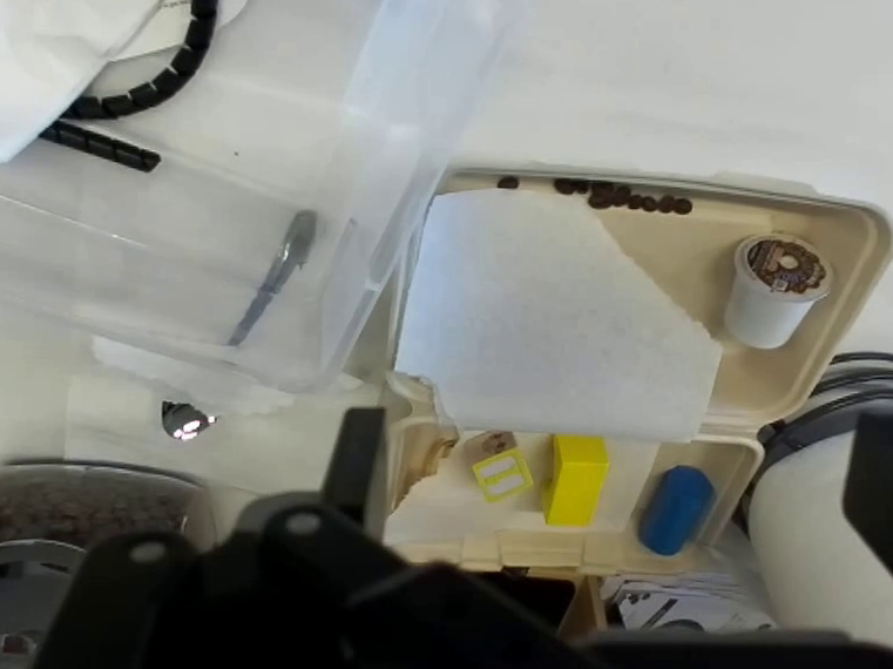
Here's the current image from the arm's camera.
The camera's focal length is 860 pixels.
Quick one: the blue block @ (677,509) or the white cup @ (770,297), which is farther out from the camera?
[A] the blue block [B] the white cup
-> A
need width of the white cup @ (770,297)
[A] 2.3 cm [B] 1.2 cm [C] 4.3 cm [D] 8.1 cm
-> C
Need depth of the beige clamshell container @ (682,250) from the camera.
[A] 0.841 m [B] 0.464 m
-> B
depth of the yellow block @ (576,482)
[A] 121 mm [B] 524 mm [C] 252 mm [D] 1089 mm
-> B
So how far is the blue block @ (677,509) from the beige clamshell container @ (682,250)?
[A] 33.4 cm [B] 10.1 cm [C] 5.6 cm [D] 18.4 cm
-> D
